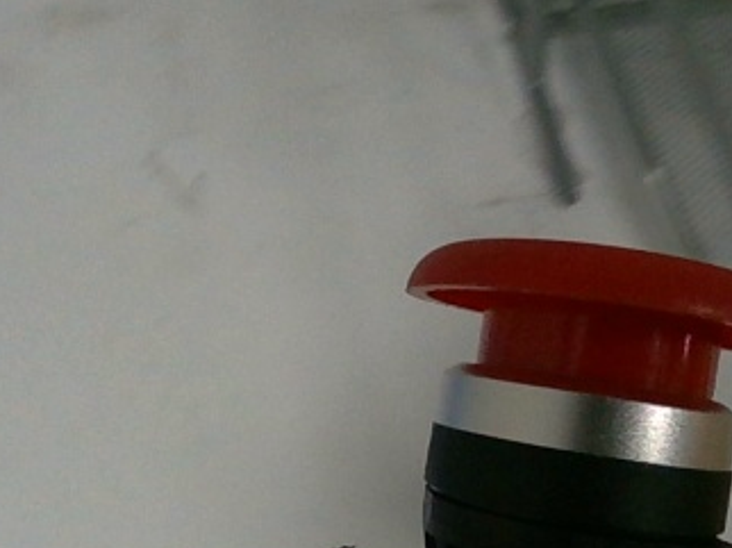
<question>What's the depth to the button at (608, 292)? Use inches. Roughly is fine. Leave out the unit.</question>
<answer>3</answer>
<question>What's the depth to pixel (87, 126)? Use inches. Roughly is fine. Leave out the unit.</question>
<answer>16</answer>
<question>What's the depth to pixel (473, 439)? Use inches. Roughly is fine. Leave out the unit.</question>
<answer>3</answer>
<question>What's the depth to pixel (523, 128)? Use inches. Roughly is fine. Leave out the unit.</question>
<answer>16</answer>
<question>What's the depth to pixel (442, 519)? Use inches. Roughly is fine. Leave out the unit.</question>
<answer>3</answer>
